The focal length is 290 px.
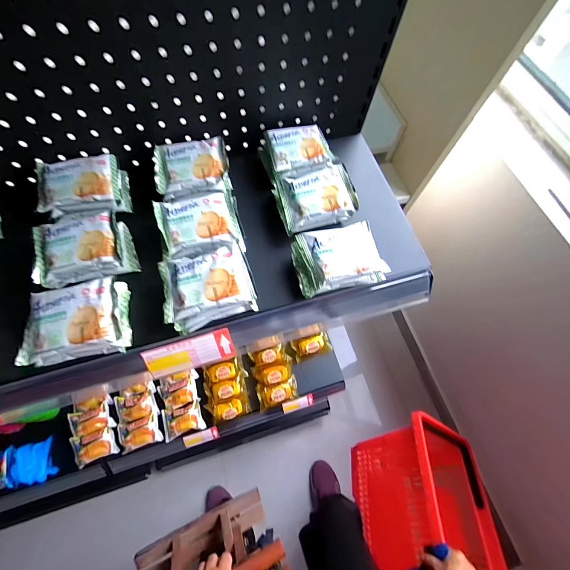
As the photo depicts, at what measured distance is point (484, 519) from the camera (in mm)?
730

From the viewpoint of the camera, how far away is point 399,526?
645mm

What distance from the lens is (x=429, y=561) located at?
549mm

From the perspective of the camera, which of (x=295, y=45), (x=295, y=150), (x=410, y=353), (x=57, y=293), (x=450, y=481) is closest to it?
(x=57, y=293)

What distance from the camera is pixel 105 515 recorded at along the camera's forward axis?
51.76 inches

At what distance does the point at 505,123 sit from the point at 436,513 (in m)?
0.884

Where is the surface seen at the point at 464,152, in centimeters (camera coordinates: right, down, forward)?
(48.8, -35.9, 78.5)

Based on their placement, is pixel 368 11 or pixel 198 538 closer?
pixel 368 11

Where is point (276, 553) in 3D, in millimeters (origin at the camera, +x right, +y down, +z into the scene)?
(-16, 483, 522)

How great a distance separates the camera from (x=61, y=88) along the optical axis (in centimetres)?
12.3

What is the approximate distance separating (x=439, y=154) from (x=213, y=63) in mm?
612

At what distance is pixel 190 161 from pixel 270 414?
40.78 inches

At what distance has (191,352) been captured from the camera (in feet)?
1.044

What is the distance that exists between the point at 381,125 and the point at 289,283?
59.5cm

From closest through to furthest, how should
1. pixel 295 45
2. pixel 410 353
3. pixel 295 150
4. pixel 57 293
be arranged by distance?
pixel 57 293 < pixel 295 45 < pixel 295 150 < pixel 410 353

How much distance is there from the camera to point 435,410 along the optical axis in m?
1.133

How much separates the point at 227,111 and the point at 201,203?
12.3 cm

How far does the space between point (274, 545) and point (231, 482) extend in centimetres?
79.0

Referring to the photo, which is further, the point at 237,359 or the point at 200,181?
the point at 237,359

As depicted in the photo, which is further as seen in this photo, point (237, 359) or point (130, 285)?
point (237, 359)

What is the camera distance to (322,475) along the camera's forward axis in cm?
103.6

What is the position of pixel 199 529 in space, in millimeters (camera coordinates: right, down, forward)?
(-205, 582, 689)

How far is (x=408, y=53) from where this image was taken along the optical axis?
1.981 feet
